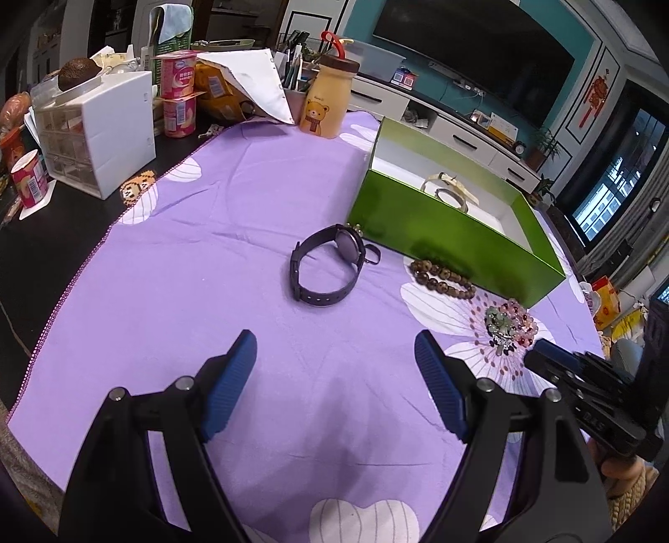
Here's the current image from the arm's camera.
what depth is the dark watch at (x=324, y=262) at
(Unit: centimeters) approximately 22.1 cm
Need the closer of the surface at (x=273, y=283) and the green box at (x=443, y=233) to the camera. the surface at (x=273, y=283)
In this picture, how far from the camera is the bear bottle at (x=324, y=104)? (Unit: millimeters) approximately 342 mm
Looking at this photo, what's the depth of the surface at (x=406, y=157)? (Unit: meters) approximately 0.374 m
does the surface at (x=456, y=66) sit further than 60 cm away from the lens yes
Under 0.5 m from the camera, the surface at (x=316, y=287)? yes
